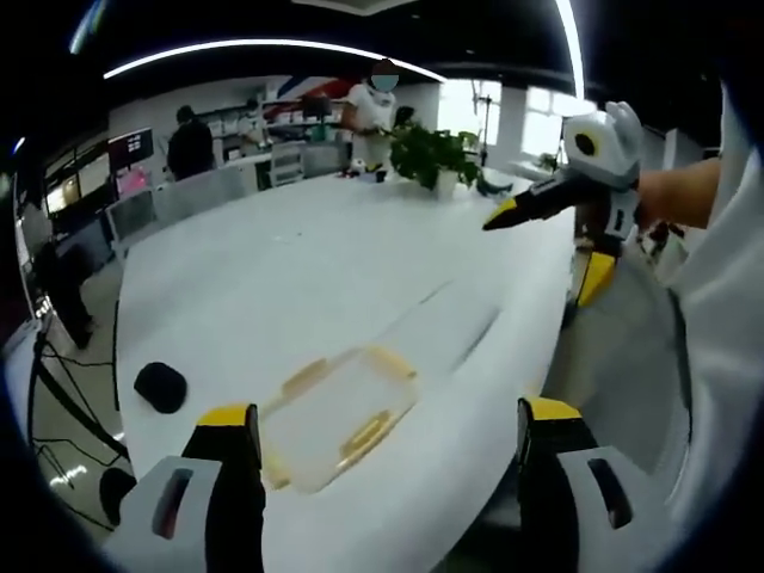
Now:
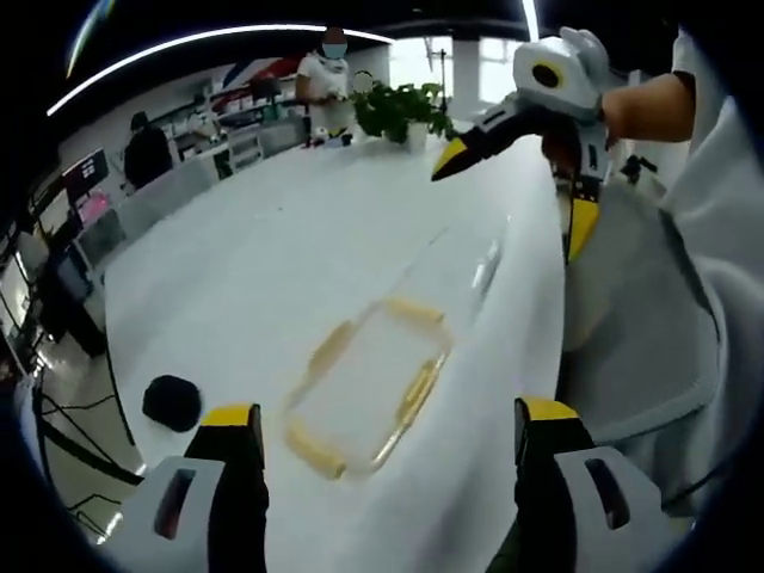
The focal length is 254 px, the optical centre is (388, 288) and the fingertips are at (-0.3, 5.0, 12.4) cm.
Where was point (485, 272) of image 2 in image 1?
[471, 337]
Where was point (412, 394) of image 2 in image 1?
[359, 437]
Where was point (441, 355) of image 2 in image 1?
[400, 408]
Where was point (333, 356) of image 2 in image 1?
[305, 386]
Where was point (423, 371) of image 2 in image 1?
[374, 421]
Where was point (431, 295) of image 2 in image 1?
[411, 351]
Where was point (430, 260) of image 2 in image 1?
[421, 316]
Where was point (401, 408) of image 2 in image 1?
[346, 446]
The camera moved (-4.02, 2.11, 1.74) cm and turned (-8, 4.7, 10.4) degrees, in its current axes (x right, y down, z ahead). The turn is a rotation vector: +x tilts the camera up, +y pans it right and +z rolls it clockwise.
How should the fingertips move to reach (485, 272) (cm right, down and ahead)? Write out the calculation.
Match in image 1: (471, 337)
Lens distortion: small
Corrected for the turn = (471, 337) rotated by (8, -4.7, -10.4) degrees = (452, 287)
Shift in x = 452 - 485 = -33 px
Pixels from centre = 452 - 388 = 64 px
Depth = (focal length * move right - pixels from centre * move ahead) / shift = (254 * (-4.02) - 64 * 1.74) / (-33) = (-1021.08 - 111.36) / (-33) = -1132.44 / (-33) = 34.3 cm
Right of the camera ≈ 13.7 cm
Down from the camera ≈ -2.2 cm
Offset = (right, down, depth) - fingertips = (13.7, -2.2, 34.3) - (-0.3, 5.0, 12.4) = (14.0, -7.2, 21.9) cm
Is that point where the fingertips would close? no
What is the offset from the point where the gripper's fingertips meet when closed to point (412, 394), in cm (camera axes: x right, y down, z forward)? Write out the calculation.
Match in image 1: (359, 437)
Lens distortion: large, but it mostly cancels out here
Corrected for the turn = (359, 437) rotated by (8, -4.7, -10.4) degrees = (363, 398)
Shift in x = 363 - 412 = -49 px
Pixels from centre = 363 - 388 = -25 px
Depth = (focal length * move right - pixels from centre * move ahead) / shift = (254 * (-4.02) - (-25) * 1.74) / (-49) = (-1021.08 - (-43.5)) / (-49) = -977.58 / (-49) = 20.0 cm
Right of the camera ≈ 2.0 cm
Down from the camera ≈ 8.9 cm
Offset = (right, down, depth) - fingertips = (2.0, 8.9, 20.0) - (-0.3, 5.0, 12.4) = (2.3, 3.9, 7.6) cm
Is that point where the fingertips would close? no
